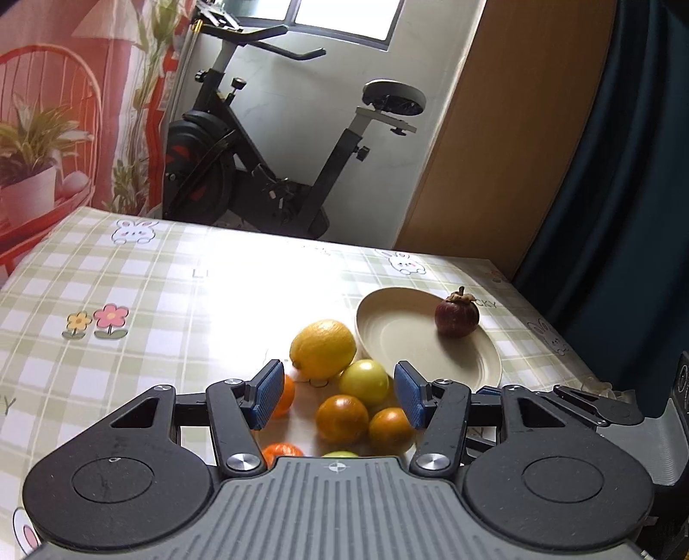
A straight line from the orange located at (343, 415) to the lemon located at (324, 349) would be 0.06 m long.
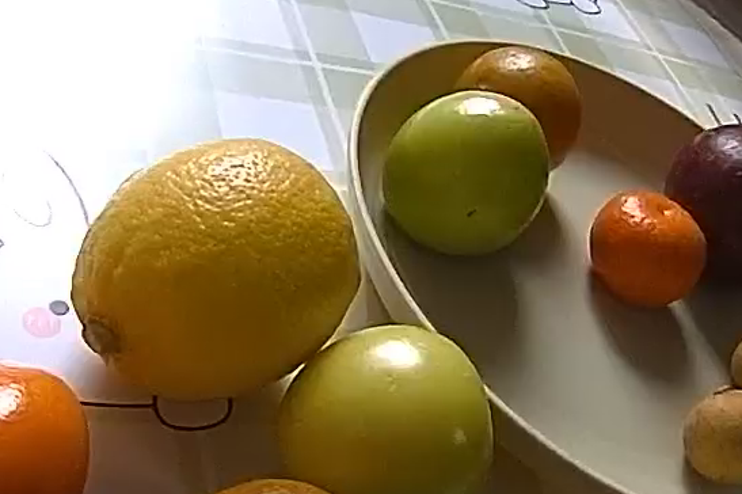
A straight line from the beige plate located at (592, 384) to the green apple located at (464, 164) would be 0.07 m long.
